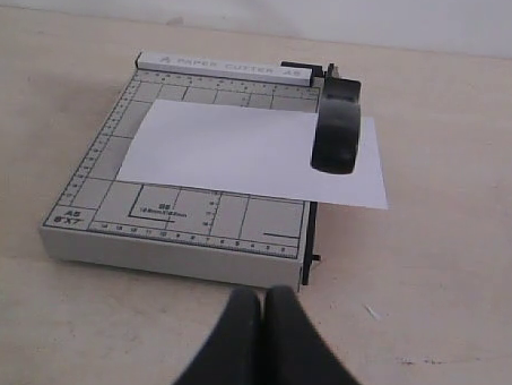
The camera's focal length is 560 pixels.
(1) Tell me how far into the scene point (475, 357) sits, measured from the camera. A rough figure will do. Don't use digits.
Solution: fourteen inches
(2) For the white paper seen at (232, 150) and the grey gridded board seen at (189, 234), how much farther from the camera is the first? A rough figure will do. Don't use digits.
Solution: three inches
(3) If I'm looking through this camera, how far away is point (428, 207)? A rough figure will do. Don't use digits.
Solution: eighteen inches
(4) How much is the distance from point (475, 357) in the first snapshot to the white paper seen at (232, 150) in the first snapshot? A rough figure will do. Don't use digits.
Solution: nine inches
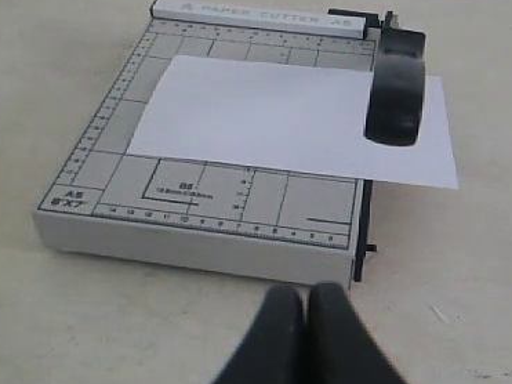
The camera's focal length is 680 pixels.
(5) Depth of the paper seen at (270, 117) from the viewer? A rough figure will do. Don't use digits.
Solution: seventeen inches
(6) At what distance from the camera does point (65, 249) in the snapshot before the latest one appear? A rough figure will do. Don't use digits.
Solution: fifteen inches
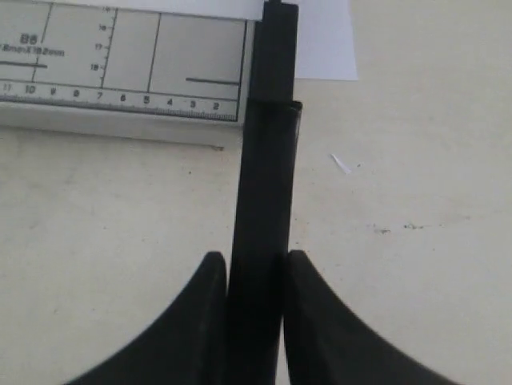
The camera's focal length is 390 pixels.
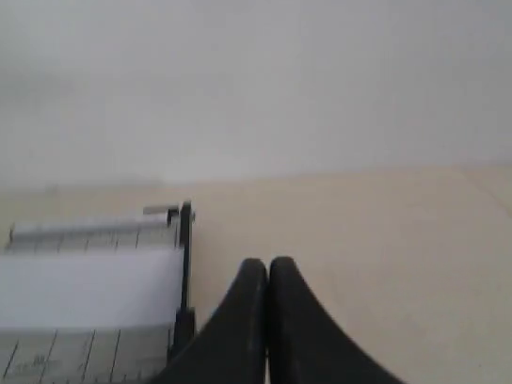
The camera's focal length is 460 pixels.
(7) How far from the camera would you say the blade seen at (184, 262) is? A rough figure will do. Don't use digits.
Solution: eighteen inches
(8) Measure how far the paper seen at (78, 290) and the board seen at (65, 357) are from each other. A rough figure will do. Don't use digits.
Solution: three inches
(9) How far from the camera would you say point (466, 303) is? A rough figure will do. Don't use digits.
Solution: eighteen inches
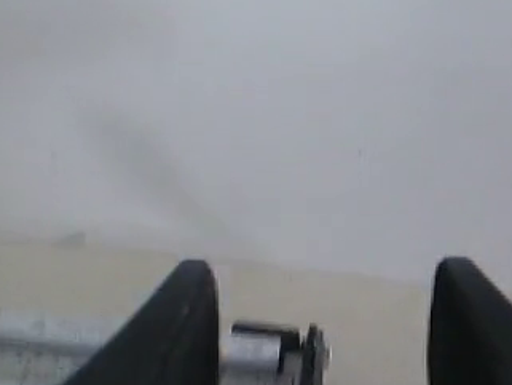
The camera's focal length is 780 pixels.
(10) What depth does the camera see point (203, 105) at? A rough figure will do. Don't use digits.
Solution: twenty-two inches
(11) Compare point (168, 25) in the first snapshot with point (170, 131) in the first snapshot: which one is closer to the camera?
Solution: point (170, 131) in the first snapshot
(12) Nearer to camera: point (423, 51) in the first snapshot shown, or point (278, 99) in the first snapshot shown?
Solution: point (278, 99) in the first snapshot shown
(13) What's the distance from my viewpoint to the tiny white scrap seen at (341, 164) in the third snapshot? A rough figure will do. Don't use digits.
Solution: eight inches
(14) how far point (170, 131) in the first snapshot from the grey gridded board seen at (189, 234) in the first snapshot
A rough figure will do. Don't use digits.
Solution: five inches
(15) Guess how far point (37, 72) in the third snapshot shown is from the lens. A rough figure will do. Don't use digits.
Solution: seven inches
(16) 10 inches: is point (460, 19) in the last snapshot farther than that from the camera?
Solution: yes
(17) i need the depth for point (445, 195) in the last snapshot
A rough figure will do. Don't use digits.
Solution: twenty-two inches
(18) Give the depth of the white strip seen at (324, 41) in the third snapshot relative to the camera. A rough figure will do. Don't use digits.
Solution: nine inches
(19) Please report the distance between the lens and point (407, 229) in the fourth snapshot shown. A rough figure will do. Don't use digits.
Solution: twenty-two inches
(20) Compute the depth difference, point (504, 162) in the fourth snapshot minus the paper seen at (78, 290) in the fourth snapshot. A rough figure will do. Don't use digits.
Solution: eleven inches
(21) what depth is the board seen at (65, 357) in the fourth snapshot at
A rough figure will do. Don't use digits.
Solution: fourteen inches
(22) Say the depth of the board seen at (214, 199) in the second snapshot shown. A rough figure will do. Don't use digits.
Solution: fifteen inches
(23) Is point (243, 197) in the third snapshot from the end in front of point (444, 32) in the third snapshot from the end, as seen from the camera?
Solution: yes
